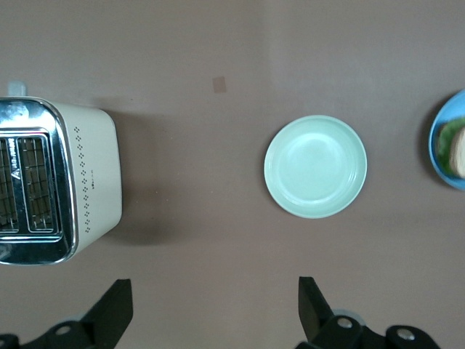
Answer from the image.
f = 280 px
In gripper-forward terms, how far away is the mint-green plate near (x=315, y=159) from the tips?
A. 16 inches
B. 8 inches
Answer:
A
How far do you have to raise or lower the gripper, in its own frame, to point straight at the toaster?
A. up: 2 inches
B. down: 2 inches
Answer:
A
which direction should the robot hand go, and how much, to face the mint-green plate straight on
A. right: 7 inches / down: 2 inches
B. left: 7 inches / down: 2 inches
C. left: 7 inches / up: 2 inches
D. right: 7 inches / up: 2 inches
Answer:
D
If you want to line up with the toaster, is it a left or a right move?
A. right
B. left
Answer:
B
How far should the end effector advance along its axis to be level with the toaster?
A. 6 inches
B. 9 inches
C. 3 inches
D. 2 inches
Answer:
B
